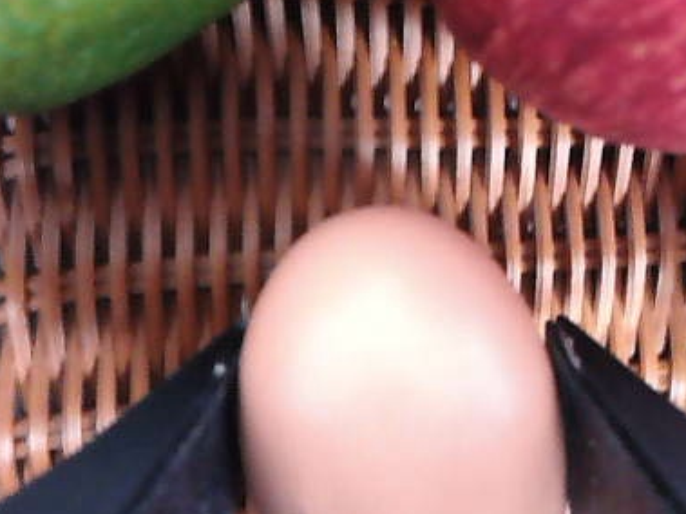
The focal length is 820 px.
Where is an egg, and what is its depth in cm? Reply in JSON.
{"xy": [404, 428], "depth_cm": 9.8}
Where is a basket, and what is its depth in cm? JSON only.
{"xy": [13, 274], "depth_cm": 13.0}
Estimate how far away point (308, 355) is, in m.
0.101
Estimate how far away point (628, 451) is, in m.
0.089
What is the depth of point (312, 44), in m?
0.130
